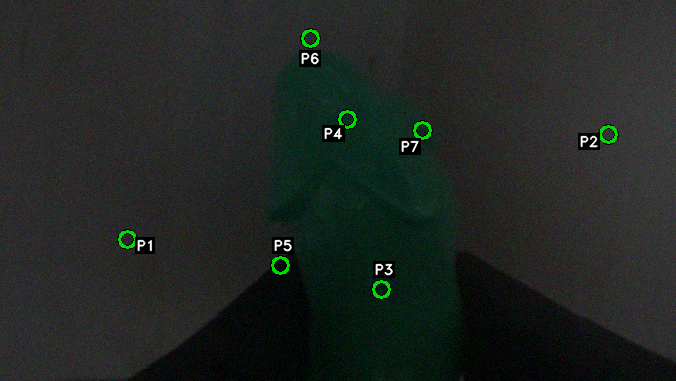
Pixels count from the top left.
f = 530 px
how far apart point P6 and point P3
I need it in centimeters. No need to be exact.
5 cm
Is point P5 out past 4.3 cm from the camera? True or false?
true
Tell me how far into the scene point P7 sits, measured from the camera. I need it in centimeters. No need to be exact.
9 cm
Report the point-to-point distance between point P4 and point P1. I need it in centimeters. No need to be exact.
6 cm
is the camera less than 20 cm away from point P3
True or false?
true
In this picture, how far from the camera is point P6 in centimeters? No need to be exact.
10 cm
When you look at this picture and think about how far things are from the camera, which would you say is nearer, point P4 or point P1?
point P4
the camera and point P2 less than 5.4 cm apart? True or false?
false
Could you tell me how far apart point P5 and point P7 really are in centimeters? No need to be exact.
4 cm
